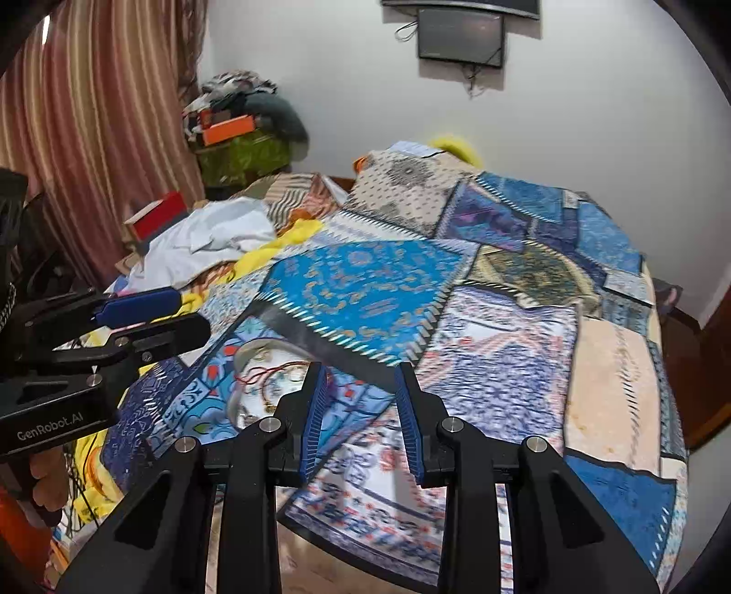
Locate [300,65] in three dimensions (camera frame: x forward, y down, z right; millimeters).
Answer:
(1197, -1388, -327)

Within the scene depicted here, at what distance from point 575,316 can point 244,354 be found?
362 millimetres

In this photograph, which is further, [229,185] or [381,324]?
[229,185]

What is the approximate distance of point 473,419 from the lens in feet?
0.615

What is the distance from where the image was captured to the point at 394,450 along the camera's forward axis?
18.0cm

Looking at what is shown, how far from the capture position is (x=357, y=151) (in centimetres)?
147.9

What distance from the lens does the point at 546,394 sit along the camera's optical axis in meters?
0.197

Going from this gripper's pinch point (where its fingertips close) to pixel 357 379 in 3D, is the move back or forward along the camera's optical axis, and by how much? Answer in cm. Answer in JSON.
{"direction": "forward", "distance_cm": 14.0}

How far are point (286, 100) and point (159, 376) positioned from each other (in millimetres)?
1750

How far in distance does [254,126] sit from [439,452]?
1655 mm

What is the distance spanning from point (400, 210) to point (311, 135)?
1.319m

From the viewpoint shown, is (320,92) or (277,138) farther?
(277,138)

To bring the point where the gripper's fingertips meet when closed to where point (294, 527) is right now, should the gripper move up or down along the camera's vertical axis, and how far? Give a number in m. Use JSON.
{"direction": "down", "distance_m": 0.103}

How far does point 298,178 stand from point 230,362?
3.098 ft

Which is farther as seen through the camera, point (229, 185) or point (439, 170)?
point (229, 185)

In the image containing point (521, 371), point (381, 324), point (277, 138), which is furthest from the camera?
point (277, 138)

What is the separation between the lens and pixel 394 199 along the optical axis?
58.2 cm

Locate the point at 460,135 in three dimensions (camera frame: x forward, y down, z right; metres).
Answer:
(1.156, -0.832, 0.520)

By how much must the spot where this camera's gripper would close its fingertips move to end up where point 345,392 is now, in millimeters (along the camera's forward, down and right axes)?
(130, 49, -11)

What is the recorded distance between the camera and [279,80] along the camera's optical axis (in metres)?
1.309

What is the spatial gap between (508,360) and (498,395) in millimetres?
41

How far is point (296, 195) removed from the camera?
100.5 cm

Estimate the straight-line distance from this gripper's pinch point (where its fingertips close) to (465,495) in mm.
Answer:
83

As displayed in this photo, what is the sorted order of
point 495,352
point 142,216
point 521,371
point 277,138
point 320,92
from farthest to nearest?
point 277,138 > point 320,92 > point 142,216 > point 495,352 > point 521,371

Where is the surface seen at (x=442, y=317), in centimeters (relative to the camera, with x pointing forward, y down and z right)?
(30.9, 1.7, 9.7)

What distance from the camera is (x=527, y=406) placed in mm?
189

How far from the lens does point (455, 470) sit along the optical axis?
6.1cm
